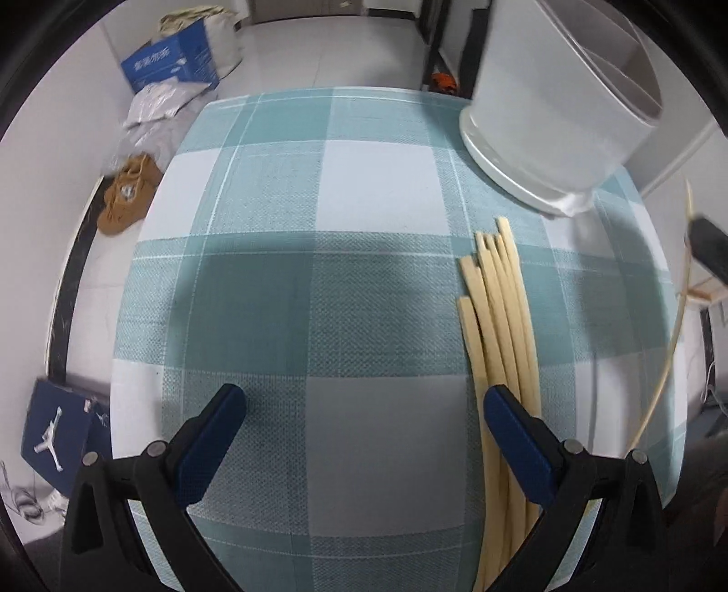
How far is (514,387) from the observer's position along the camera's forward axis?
0.372 feet

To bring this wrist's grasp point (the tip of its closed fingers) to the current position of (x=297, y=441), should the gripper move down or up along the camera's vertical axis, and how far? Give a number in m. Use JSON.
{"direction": "down", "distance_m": 0.020}

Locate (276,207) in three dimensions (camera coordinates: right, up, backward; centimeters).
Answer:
(-4.7, 5.6, -13.9)

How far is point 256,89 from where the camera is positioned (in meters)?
0.778

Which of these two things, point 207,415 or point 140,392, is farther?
point 140,392

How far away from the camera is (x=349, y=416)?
0.366ft

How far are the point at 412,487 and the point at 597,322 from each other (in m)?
0.145

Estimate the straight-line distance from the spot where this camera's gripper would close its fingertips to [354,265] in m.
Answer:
0.056

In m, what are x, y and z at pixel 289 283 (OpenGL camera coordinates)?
(-0.035, 0.013, -0.127)

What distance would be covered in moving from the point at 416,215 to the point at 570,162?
0.093 meters

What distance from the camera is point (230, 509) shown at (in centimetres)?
9.4

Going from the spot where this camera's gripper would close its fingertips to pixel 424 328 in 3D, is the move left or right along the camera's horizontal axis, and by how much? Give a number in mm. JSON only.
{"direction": "right", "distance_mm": 28}

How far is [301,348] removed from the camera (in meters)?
0.119

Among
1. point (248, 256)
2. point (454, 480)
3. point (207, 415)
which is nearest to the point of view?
point (207, 415)

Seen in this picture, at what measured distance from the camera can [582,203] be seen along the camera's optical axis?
0.131 meters

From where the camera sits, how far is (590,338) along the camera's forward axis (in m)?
0.127

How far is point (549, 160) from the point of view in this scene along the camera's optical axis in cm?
10.7

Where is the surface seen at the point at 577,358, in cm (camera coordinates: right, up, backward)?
(12.1, -2.7, -12.3)

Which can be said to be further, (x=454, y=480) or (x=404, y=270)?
(x=404, y=270)

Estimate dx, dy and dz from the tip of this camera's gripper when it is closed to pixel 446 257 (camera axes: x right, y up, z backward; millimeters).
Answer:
(42, 61, -5)

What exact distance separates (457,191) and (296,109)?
0.134 metres

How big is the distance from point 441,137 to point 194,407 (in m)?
0.220

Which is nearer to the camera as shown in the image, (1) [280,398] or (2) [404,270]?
(1) [280,398]

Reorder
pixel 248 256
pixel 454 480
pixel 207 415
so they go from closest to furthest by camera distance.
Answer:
1. pixel 207 415
2. pixel 454 480
3. pixel 248 256

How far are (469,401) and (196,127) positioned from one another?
0.874 ft

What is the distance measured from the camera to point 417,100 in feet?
0.580

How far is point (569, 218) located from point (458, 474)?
7.08 inches
